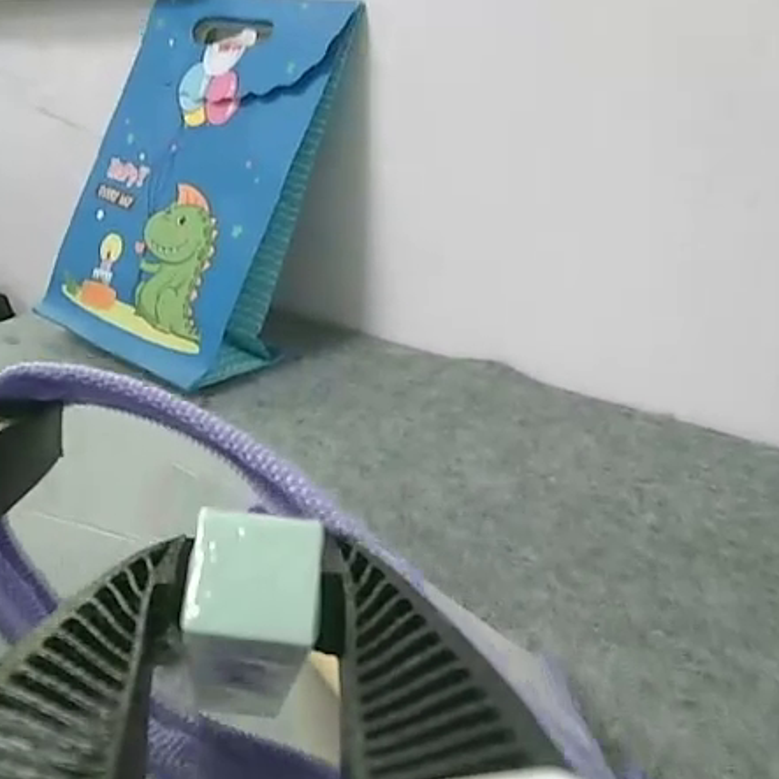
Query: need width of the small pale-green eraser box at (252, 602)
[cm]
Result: 2.0 cm.
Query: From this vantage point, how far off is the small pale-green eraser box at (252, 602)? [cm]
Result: 11.4 cm.
